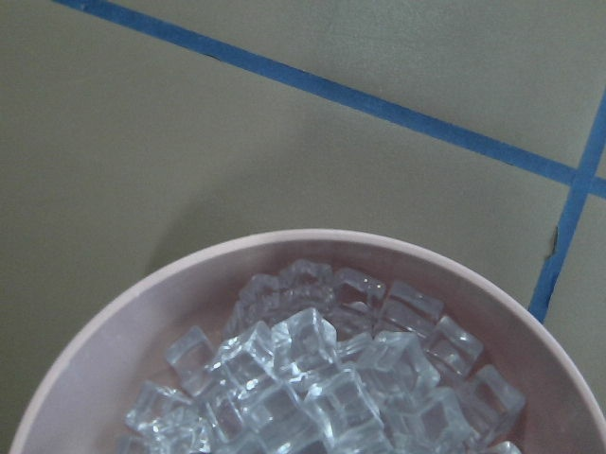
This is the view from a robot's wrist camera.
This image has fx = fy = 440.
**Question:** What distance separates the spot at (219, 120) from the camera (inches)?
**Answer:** The camera is 9.3in from the spot at (219, 120).

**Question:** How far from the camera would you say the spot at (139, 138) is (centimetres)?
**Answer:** The camera is 23.7cm from the spot at (139, 138).

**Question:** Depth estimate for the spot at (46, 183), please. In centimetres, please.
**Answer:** The spot at (46, 183) sits about 23.6cm away.

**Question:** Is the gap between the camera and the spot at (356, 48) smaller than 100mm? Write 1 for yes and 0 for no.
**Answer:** 0

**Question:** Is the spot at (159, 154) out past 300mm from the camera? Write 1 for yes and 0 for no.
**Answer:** 0

